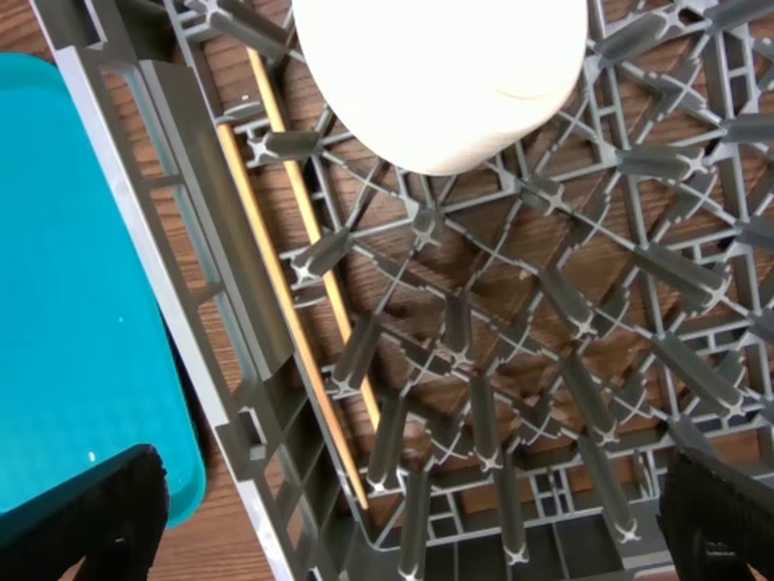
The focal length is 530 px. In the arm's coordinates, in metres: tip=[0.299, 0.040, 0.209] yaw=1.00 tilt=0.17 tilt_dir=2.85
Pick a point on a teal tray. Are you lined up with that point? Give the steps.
Teal tray: at (42, 386)
Spot straight below the gripper: (433, 251)
Error right in the image ≈ -0.260 m
Error up in the image ≈ -0.098 m
Image right, in the arm's axes = (cos(yaw), sin(yaw)) = (cos(1.00), sin(1.00)) = (0.540, 0.841)
Image up, in the arm's axes = (-sin(yaw), cos(yaw)) = (-0.841, 0.540)
Move = error right · image right + error up · image up = -0.260 · (0.540, 0.841) + (-0.098) · (-0.841, 0.540) = (-0.058, -0.272) m
Target = tip + move = (0.299, 0.040) + (-0.058, -0.272) = (0.241, -0.232) m
Distance to move = √((-0.058)² + (-0.272)²) = 0.278 m
Lined up (within 0.02 m)? 0.278 ≥ 0.02, so no
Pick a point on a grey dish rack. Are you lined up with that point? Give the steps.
Grey dish rack: at (573, 533)
Spot straight below the gripper: (433, 251)
Error right in the image ≈ 0.089 m
Error up in the image ≈ -0.168 m
Image right, in the arm's axes = (cos(yaw), sin(yaw)) = (cos(1.00), sin(1.00)) = (0.540, 0.841)
Image up, in the arm's axes = (-sin(yaw), cos(yaw)) = (-0.841, 0.540)
Move = error right · image right + error up · image up = 0.089 · (0.540, 0.841) + (-0.168) · (-0.841, 0.540) = (0.189, -0.016) m
Target = tip + move = (0.299, 0.040) + (0.189, -0.016) = (0.488, 0.024) m
Distance to move = √(0.189² + (-0.016)²) = 0.190 m
Lined up (within 0.02 m)? 0.190 ≥ 0.02, so no
